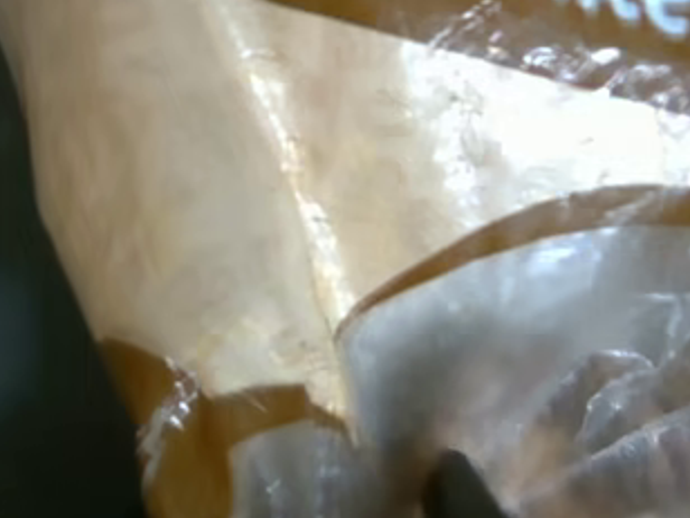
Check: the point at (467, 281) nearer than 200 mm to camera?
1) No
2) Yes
2
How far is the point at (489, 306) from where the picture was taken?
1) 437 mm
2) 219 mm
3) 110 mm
3
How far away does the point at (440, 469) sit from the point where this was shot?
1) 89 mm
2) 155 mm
1
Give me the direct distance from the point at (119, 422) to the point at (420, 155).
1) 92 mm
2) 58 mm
2
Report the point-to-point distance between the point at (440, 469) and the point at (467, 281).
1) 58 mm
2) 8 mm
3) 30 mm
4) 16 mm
3
